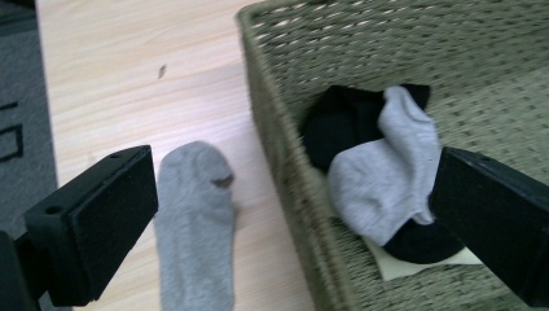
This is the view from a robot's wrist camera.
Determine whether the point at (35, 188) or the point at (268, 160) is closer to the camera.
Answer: The point at (268, 160).
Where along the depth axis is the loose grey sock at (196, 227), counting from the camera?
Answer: 21.9 cm.
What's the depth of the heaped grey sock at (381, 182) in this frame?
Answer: 20.2 cm.
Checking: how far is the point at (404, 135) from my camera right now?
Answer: 20.5 cm.
